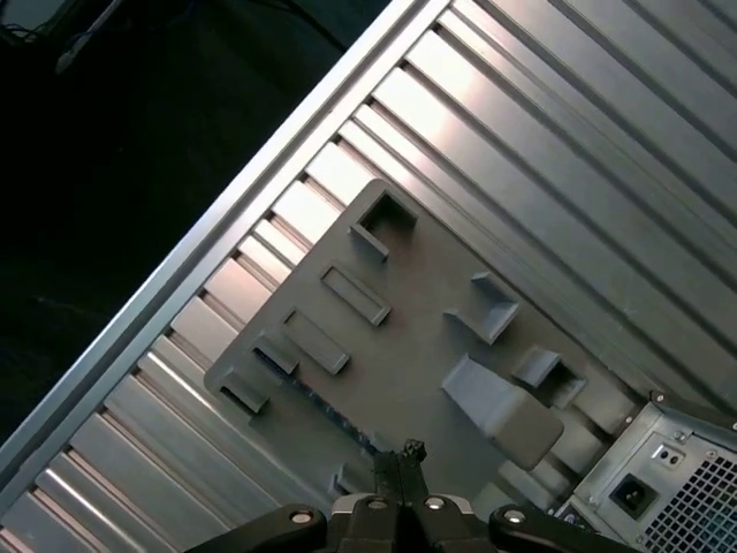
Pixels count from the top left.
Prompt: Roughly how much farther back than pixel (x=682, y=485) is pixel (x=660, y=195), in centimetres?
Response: 6.7 centimeters.

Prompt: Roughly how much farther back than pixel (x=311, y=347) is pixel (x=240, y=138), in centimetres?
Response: 82.7 centimeters.

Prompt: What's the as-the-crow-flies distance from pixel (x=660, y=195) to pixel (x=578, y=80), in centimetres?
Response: 11.1 centimeters.

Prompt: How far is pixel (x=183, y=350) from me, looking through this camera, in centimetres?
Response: 35.4 centimeters.

